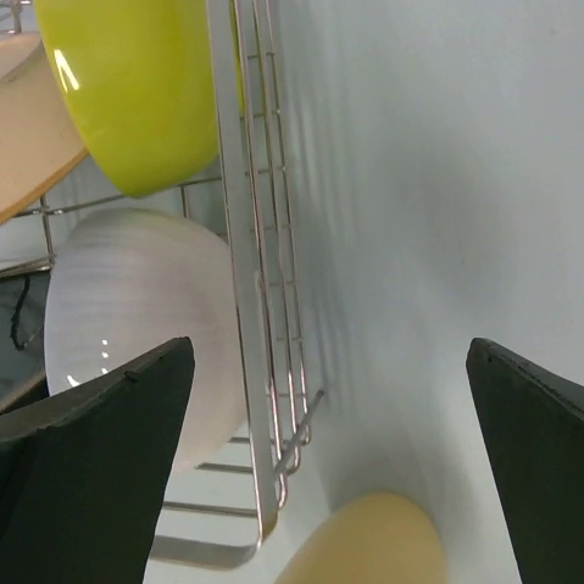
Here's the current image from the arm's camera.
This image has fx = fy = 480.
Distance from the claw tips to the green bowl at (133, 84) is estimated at 112mm.
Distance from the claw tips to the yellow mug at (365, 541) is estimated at 113mm.
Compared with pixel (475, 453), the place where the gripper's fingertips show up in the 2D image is higher.
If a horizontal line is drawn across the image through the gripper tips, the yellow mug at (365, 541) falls below it.
